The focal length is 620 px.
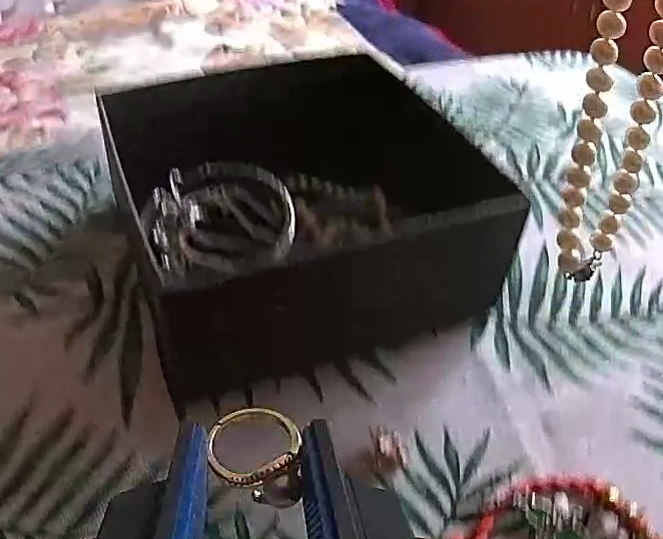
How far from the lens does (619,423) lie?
0.204m

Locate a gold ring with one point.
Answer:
(252, 459)

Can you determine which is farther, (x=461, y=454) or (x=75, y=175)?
(x=75, y=175)

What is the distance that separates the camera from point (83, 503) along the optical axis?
0.167 meters

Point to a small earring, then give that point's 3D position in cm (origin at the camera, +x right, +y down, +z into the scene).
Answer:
(390, 452), at (2.0, 5.8, 19.1)

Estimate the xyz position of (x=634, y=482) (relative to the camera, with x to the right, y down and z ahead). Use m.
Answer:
(0.107, 0.072, 0.187)

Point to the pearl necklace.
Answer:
(618, 26)

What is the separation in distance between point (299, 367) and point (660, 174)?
26.4 cm

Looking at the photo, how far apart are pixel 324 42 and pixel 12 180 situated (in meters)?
0.957

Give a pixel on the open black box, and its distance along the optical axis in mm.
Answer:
[338,297], 189 mm

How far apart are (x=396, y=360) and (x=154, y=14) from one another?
4.053 feet

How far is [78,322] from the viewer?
0.220 m

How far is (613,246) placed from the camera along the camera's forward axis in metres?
0.279

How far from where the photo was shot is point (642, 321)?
243mm

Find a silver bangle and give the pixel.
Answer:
[222, 218]

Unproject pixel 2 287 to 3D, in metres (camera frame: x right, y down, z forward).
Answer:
(-0.135, 0.007, 0.229)

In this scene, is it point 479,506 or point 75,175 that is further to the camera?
point 75,175

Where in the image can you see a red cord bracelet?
(553, 512)

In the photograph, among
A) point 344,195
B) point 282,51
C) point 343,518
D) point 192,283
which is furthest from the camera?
point 282,51

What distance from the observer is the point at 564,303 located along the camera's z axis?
0.248m

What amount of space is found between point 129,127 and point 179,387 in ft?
0.402

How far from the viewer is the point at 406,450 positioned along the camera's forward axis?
7.54 inches

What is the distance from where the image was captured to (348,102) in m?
0.285
